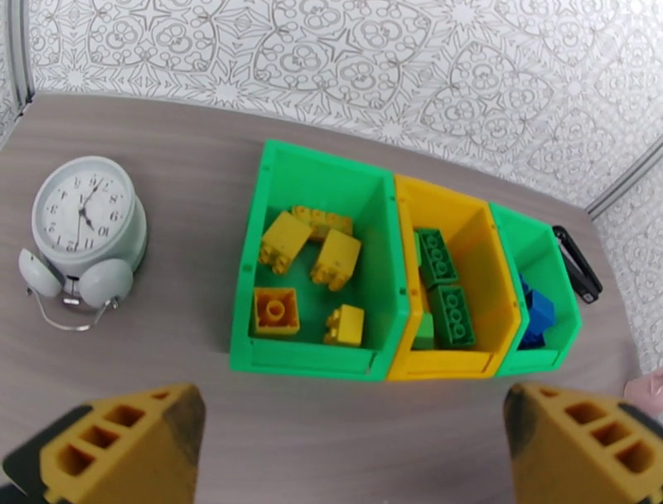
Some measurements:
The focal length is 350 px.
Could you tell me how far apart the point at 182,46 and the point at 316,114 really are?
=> 21.0cm
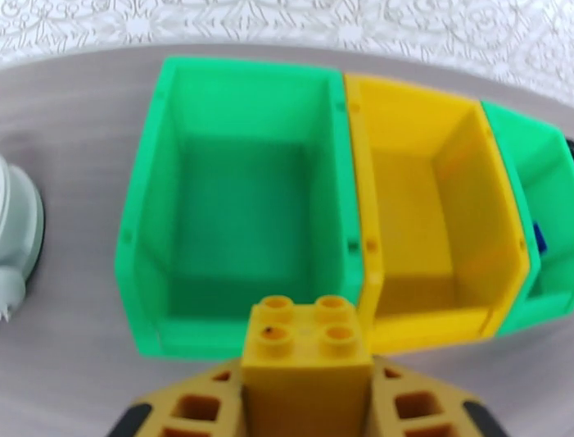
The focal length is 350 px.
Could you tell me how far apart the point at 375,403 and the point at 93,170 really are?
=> 26.1cm
